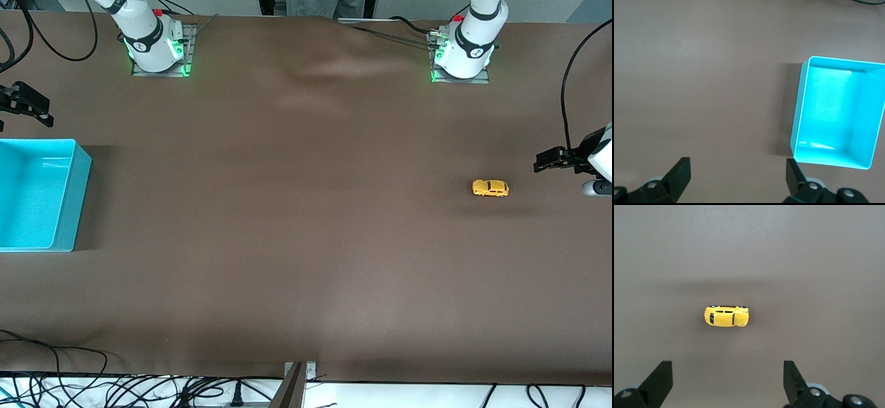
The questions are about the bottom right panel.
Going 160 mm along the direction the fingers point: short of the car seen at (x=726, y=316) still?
yes
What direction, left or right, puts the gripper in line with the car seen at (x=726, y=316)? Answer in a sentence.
The answer is left.
